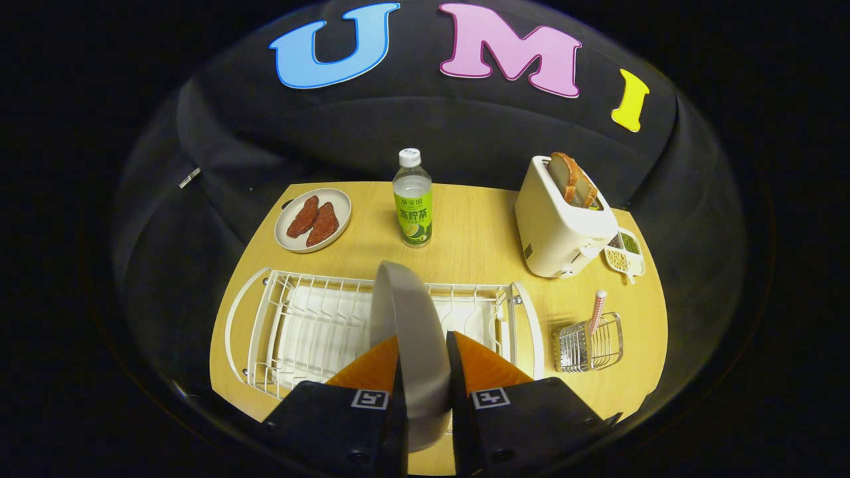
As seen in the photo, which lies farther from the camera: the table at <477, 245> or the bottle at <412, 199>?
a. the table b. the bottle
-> a
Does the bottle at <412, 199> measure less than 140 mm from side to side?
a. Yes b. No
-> a
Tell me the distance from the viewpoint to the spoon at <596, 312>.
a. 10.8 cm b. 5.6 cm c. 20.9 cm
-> c
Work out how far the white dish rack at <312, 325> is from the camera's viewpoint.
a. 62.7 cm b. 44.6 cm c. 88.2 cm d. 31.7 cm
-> d
